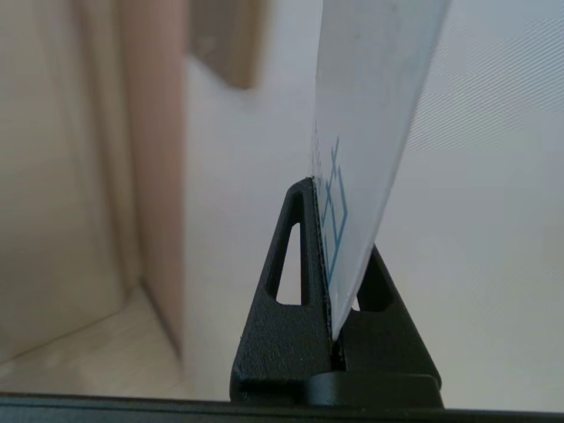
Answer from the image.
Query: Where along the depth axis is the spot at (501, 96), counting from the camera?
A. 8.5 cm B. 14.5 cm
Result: B
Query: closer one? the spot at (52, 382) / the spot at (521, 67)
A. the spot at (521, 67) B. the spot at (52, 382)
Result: A
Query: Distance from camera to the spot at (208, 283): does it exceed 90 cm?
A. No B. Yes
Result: A
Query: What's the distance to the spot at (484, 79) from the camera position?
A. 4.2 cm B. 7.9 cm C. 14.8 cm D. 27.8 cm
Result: C
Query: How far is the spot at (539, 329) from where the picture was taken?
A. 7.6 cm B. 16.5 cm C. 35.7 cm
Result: B
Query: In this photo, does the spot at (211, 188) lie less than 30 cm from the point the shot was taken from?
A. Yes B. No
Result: B
